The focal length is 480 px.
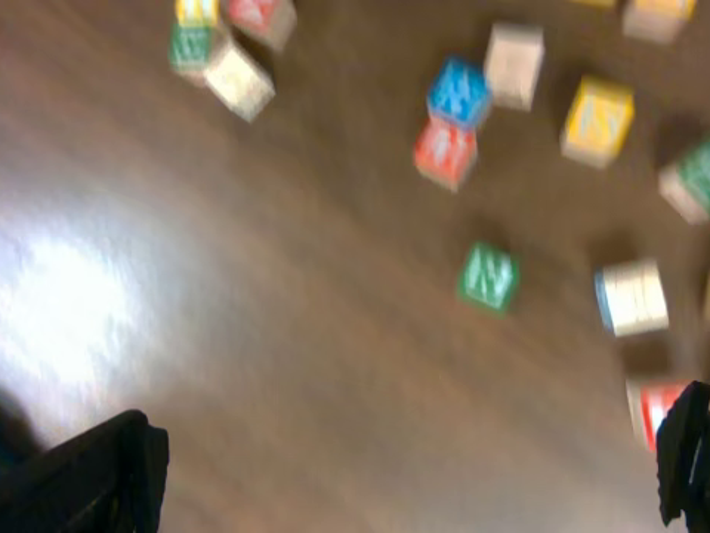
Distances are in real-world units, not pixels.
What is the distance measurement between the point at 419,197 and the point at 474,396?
0.455 ft

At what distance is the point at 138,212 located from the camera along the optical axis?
0.389m

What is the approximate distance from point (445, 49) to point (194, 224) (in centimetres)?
22.4

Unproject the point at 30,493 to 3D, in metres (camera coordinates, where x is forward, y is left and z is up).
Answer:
(0.066, 0.043, -0.030)

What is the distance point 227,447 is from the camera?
366 mm

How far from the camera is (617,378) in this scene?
0.956 ft

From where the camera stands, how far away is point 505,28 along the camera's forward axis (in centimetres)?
31.4

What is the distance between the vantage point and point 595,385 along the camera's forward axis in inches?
11.62

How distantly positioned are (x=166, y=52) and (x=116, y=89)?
52mm

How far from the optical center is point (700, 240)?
0.280 m

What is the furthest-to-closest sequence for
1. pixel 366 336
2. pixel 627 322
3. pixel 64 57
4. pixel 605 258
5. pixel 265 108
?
pixel 64 57
pixel 265 108
pixel 366 336
pixel 605 258
pixel 627 322

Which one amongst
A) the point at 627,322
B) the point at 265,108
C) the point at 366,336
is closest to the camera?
the point at 627,322

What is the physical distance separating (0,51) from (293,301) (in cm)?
34.2

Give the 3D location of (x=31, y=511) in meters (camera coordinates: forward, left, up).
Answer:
(0.065, 0.042, -0.032)

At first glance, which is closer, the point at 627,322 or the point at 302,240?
the point at 627,322

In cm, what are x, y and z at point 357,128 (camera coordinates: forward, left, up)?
(34.1, -0.2, 9.8)

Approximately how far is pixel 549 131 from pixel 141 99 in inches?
12.23

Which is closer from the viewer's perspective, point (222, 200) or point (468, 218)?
point (468, 218)

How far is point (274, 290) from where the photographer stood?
0.357m

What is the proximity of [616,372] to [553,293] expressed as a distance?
6.2 centimetres

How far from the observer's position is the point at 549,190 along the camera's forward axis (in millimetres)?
305

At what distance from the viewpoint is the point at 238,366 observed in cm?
36.4

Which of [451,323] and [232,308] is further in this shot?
[232,308]
